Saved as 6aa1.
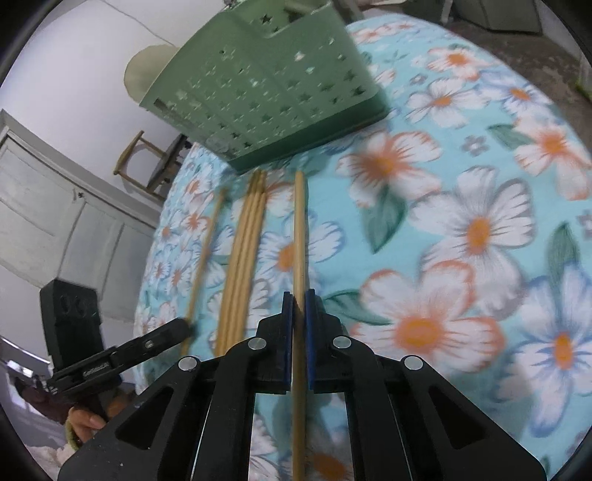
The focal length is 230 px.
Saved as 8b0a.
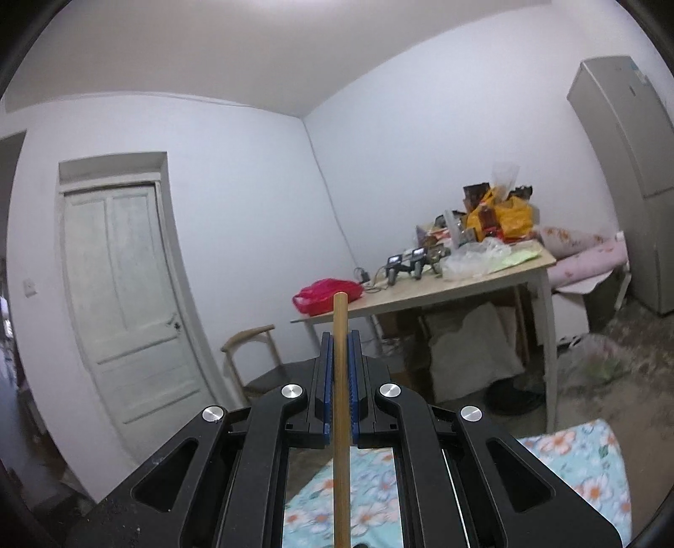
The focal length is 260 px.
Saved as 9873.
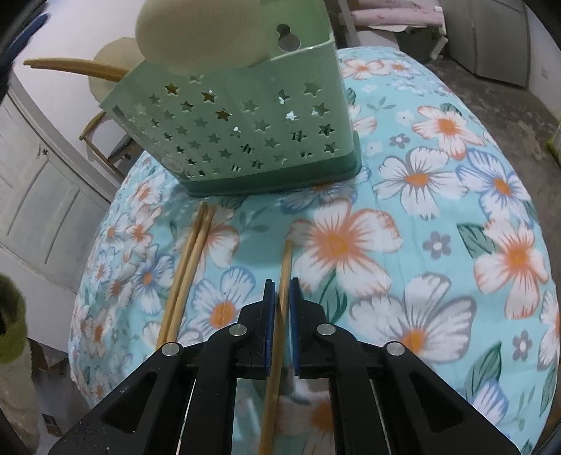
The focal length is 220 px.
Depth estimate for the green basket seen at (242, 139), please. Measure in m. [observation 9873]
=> 0.140
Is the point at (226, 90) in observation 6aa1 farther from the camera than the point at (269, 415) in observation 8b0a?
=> yes
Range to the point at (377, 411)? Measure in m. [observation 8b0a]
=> 0.070
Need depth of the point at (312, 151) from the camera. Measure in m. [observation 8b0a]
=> 2.589
